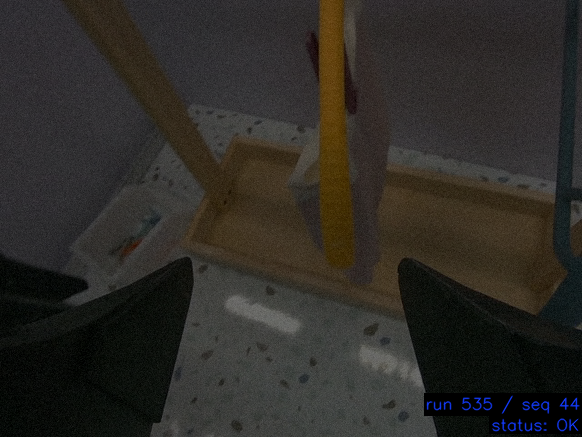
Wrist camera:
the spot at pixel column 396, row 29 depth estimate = 47 cm
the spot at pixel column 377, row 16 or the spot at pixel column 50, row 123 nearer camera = The spot at pixel column 377, row 16
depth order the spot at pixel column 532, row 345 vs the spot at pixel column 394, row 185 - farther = The spot at pixel column 394, row 185
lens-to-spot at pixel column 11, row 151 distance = 57 cm
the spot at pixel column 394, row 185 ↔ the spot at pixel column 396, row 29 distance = 25 cm
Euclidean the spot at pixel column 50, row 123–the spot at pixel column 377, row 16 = 57 cm
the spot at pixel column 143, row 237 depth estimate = 67 cm
